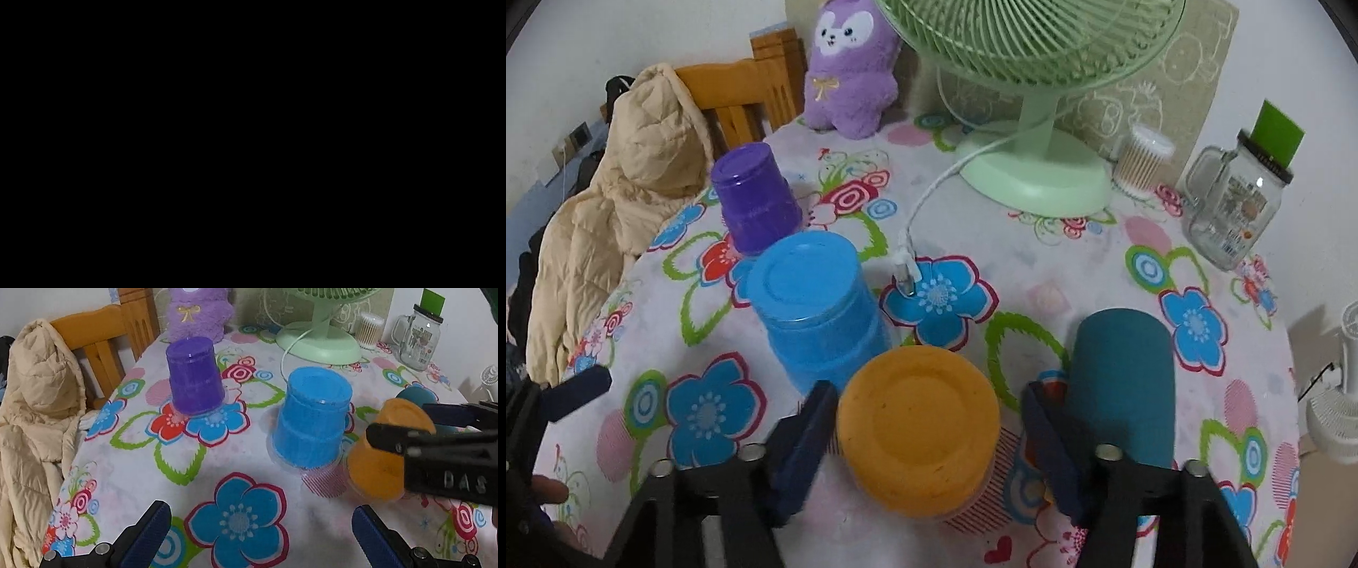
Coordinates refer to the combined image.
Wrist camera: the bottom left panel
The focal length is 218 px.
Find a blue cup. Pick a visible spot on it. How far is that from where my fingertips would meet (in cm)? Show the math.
Where the fingertips would meet: pixel (259, 497), depth ≈ 13.1 cm
Blue cup: pixel (311, 420), depth ≈ 16.3 cm
Ahead = object depth − fingertip depth = 16.3 − 13.1 = 3.2 cm
Right of the fingertips ≈ 4.0 cm
Down from the fingertips ≈ -5.0 cm
Total distance = √(ahead² + right² + down²) = √(3.2² + 4.0² + (-5.0)²) = 7.2 cm
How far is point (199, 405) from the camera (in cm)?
23.8
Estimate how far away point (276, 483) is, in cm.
19.7
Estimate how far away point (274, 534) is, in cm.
16.6
